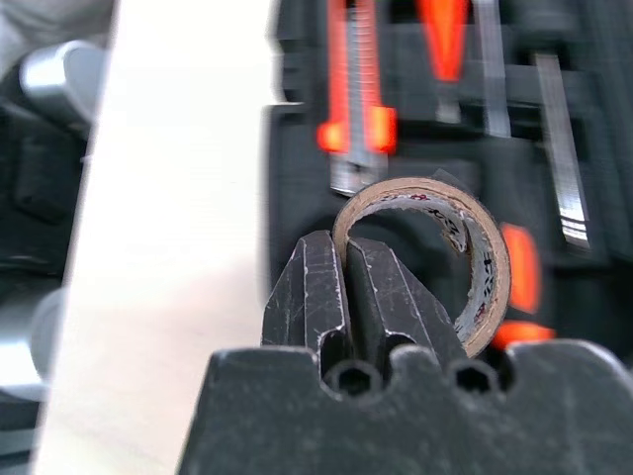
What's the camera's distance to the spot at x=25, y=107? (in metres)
0.355

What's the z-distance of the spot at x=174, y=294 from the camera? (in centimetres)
17.4

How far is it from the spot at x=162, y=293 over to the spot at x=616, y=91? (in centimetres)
21.0

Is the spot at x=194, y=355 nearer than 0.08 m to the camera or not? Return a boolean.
False

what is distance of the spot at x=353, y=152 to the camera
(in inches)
6.5

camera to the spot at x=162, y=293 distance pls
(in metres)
0.175

